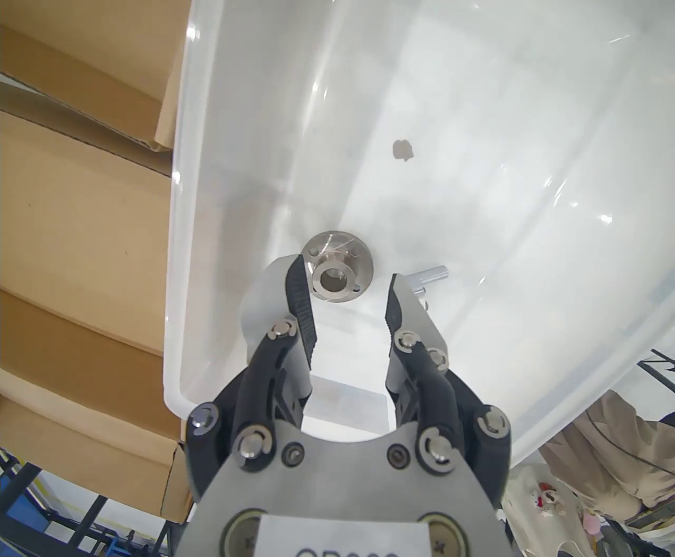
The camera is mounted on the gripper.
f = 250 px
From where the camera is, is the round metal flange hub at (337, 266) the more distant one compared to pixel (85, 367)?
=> No.
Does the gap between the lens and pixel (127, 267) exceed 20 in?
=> No.
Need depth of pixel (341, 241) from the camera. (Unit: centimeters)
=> I'd say 16.9 cm.
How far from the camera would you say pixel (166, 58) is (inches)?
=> Roughly 5.1 in.
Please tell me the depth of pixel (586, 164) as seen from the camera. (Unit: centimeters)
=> 14.3 cm or so.
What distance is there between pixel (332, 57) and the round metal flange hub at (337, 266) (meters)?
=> 0.117 m
